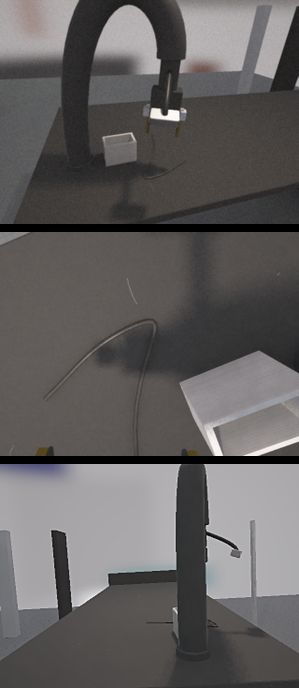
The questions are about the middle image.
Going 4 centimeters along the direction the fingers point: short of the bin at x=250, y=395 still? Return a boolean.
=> True
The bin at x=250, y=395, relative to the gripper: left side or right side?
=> Right.
